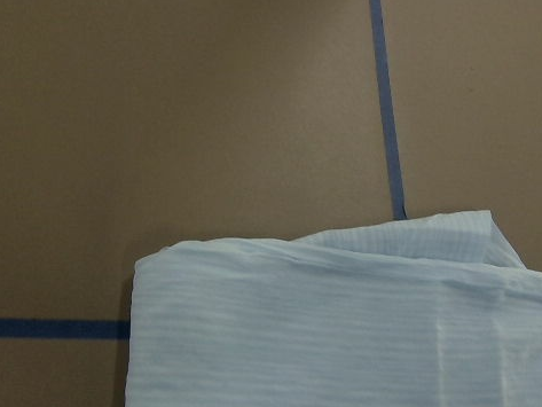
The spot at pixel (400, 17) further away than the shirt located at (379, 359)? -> Yes.
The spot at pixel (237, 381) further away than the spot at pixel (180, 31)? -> No.
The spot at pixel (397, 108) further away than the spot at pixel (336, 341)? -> Yes.
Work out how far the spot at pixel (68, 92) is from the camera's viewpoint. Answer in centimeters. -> 33.9 centimeters.
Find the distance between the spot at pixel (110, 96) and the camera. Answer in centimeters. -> 34.4 centimeters.
